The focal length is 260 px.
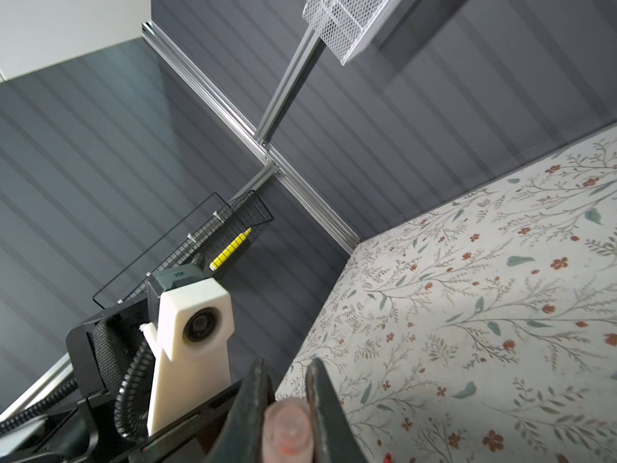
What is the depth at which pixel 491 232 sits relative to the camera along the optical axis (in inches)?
17.36

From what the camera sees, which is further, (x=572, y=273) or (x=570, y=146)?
(x=570, y=146)

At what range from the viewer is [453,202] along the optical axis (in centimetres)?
59.3

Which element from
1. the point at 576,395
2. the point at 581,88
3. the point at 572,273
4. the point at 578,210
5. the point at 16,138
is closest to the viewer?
the point at 576,395

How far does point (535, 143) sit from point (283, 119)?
0.572m

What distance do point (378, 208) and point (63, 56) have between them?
934 millimetres

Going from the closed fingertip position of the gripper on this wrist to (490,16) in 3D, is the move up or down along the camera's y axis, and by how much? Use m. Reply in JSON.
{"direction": "up", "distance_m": 0.365}

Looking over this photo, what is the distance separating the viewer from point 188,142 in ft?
2.420

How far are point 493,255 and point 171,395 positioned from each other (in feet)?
1.433

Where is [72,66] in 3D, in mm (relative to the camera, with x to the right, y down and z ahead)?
(-629, -411, 633)

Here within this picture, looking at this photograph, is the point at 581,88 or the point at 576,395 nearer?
the point at 576,395

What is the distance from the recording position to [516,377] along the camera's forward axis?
0.898ft

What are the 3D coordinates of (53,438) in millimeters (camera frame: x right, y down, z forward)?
(-199, 151, 188)

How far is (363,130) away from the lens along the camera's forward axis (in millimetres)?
655

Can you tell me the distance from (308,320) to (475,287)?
47.1cm

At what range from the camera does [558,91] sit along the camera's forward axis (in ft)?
1.462

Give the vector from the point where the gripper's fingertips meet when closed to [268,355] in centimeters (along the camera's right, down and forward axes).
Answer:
(-9.8, 25.1, 57.4)

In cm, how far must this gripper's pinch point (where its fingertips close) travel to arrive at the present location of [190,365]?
7.8

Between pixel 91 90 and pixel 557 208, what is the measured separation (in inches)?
39.55

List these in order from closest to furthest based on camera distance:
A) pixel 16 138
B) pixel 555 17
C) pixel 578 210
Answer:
1. pixel 578 210
2. pixel 555 17
3. pixel 16 138

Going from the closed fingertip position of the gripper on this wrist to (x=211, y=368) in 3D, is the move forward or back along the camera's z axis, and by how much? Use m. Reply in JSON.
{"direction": "forward", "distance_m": 0.058}

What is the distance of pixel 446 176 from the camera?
62.7 cm

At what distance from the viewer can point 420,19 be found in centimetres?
46.7

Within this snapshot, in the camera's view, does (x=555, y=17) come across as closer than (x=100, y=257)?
Yes

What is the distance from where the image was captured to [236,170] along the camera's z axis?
0.790 meters

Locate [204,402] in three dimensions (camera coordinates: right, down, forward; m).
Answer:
(-0.065, 0.100, 0.160)

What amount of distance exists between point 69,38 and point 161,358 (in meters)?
0.886
